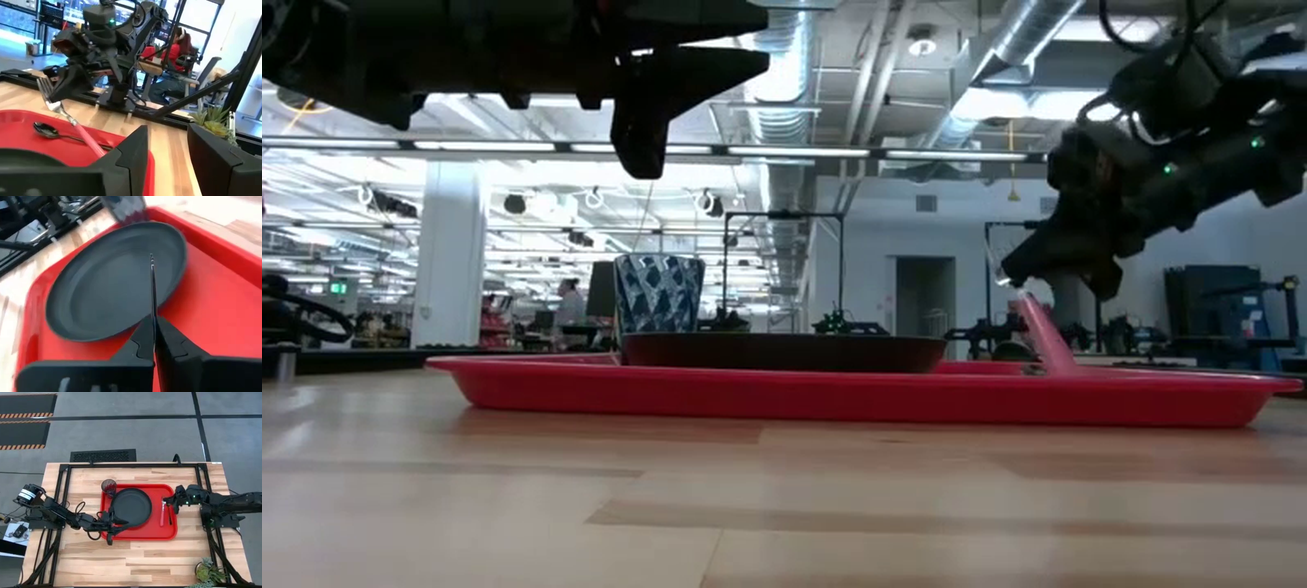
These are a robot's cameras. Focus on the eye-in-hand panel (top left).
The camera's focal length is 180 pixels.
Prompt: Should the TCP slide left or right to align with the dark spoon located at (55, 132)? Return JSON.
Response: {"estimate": "left"}

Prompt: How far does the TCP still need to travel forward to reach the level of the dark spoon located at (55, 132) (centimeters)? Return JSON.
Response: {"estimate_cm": 23.9}

